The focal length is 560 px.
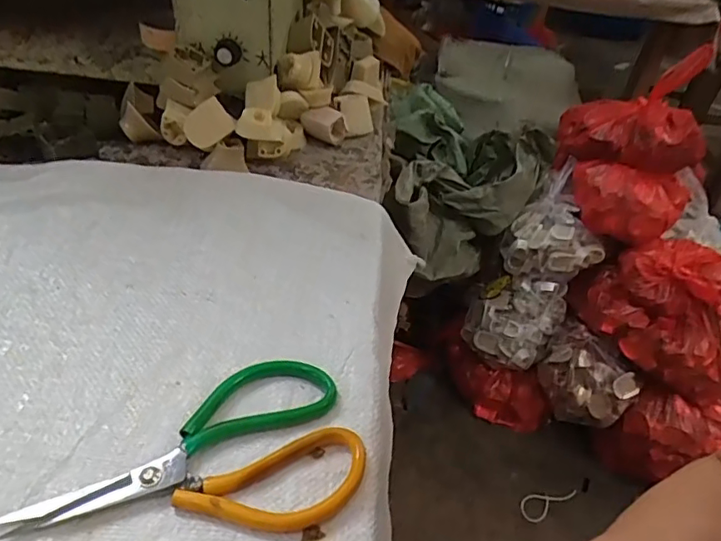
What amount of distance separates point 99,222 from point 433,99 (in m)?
0.913

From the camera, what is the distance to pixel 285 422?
0.353m

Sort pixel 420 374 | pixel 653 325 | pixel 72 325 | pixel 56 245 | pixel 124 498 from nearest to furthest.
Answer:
pixel 124 498 < pixel 72 325 < pixel 56 245 < pixel 653 325 < pixel 420 374

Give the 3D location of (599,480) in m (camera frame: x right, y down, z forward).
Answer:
(0.484, 0.426, 1.134)

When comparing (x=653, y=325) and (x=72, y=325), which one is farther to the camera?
(x=653, y=325)

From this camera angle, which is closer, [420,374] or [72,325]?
[72,325]

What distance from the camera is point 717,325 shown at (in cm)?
109.2

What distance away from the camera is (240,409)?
357 mm

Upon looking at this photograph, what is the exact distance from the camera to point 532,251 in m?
1.142

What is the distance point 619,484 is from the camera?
1.122 m

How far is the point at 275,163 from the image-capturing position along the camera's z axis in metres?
0.583

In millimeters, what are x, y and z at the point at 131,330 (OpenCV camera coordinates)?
(-166, 43, 405)

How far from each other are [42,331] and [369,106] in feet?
1.404

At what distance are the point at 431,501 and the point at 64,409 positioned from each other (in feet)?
2.846

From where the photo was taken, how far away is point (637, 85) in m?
1.894

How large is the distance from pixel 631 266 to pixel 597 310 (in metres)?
0.110

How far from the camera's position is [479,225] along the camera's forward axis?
3.829ft

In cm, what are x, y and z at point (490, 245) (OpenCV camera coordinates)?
(28.5, -5.4, 122.0)

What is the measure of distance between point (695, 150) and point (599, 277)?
34.0 cm

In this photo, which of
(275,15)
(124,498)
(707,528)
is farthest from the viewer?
(275,15)

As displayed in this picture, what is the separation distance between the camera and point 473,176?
45.42 inches

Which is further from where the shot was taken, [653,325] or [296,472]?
[653,325]

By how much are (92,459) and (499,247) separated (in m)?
1.023
